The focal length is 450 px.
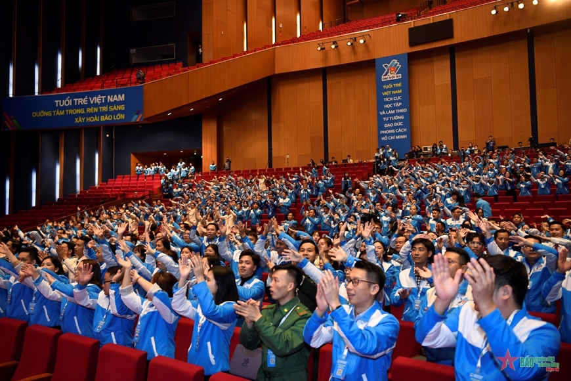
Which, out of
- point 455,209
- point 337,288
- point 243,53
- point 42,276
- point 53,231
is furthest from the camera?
point 243,53

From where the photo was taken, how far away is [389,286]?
4.07 meters

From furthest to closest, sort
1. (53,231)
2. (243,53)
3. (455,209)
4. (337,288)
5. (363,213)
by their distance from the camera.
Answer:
(243,53) > (53,231) > (363,213) > (455,209) > (337,288)

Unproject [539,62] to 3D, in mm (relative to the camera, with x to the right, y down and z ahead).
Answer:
(7835, -3933, 13953)

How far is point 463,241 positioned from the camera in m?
4.20

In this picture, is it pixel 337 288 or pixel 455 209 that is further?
pixel 455 209

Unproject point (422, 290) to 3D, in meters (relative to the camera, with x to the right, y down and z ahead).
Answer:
(1.01, 0.74, 3.33)

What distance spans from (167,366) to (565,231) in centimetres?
410

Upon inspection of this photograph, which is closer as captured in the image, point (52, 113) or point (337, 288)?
point (337, 288)

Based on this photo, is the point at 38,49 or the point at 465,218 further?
the point at 38,49

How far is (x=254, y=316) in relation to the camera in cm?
205

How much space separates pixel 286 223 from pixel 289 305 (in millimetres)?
6275

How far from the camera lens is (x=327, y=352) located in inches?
100

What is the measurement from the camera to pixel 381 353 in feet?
6.77

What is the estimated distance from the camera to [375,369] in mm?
2123

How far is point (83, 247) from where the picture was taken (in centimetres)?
604

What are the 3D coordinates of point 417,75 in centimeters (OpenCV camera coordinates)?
(458, -401, 1577)

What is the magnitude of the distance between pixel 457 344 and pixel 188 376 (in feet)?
4.41

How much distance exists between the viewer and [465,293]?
279cm

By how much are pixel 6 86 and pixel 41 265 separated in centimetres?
1540

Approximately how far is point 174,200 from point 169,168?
6382 mm

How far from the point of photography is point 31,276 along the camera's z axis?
12.5 ft

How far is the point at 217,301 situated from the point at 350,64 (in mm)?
15127
